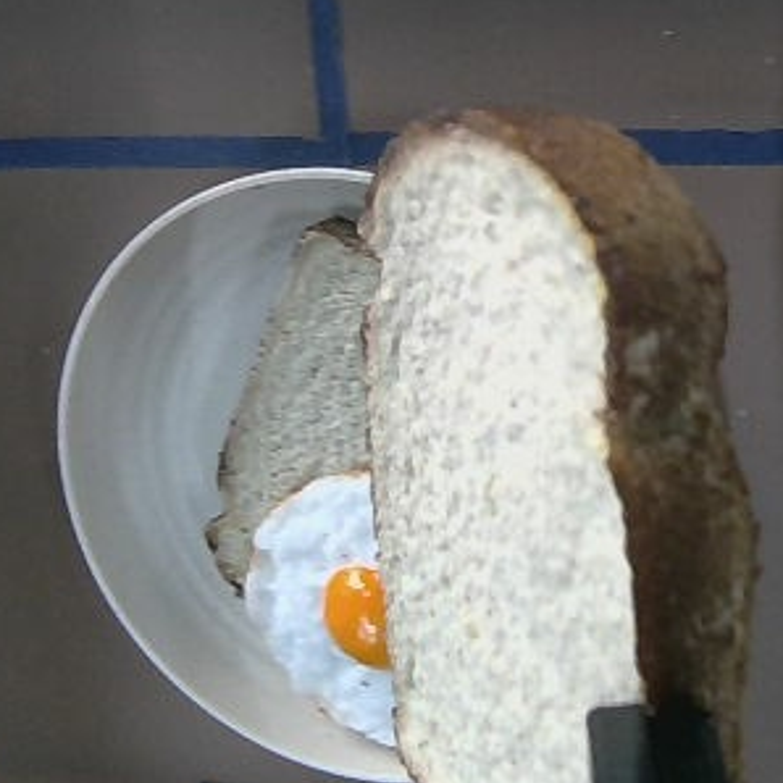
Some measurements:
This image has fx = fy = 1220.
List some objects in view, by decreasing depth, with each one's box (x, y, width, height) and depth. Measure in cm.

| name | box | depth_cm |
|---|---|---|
| white bowl | [58, 168, 349, 615] | 39.4 |
| fried egg | [244, 473, 150, 273] | 38.0 |
| bread slice | [205, 218, 173, 371] | 37.5 |

